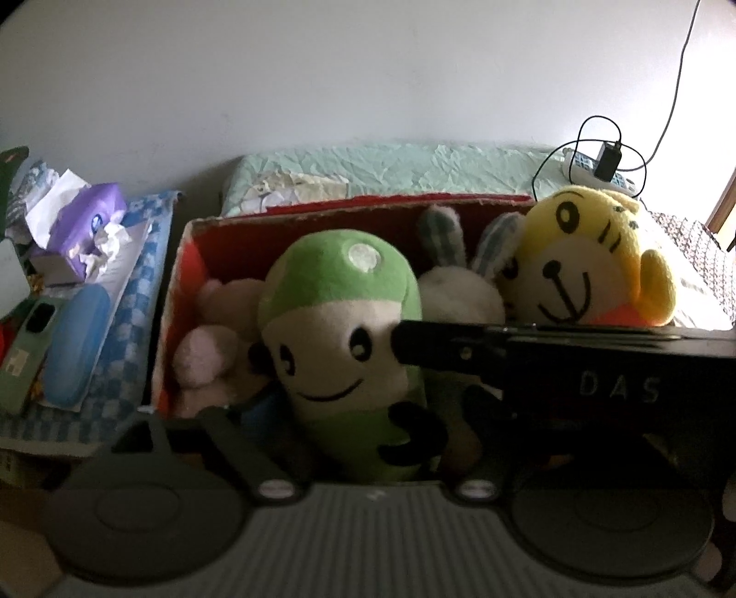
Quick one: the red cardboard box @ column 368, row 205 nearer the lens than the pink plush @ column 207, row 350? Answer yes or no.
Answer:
no
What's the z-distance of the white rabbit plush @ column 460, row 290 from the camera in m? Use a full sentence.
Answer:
The white rabbit plush @ column 460, row 290 is at a depth of 0.178 m.
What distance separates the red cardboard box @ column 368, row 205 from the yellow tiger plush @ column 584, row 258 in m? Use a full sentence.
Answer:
Taking depth into account, the red cardboard box @ column 368, row 205 and the yellow tiger plush @ column 584, row 258 are 0.130 m apart.
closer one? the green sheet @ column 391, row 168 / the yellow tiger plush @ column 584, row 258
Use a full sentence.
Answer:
In the depth comparison of the green sheet @ column 391, row 168 and the yellow tiger plush @ column 584, row 258, the closer one is the yellow tiger plush.
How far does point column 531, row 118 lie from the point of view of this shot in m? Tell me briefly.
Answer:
The scene depth at point column 531, row 118 is 0.552 m.
